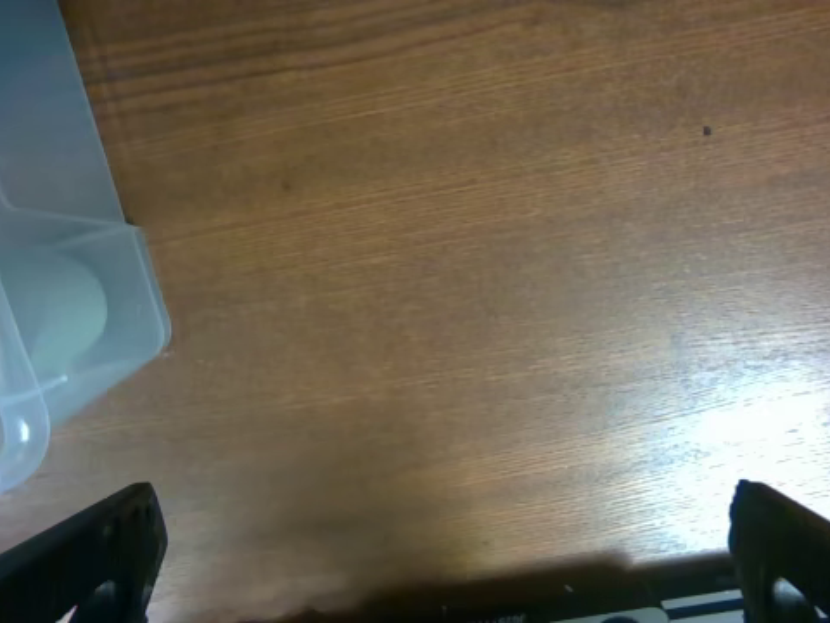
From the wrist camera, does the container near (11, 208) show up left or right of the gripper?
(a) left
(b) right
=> a
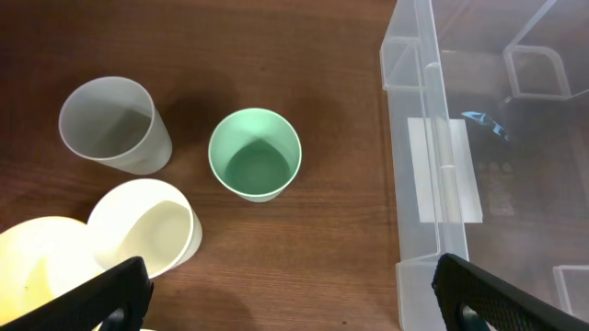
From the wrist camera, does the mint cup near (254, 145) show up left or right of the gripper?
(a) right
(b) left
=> b
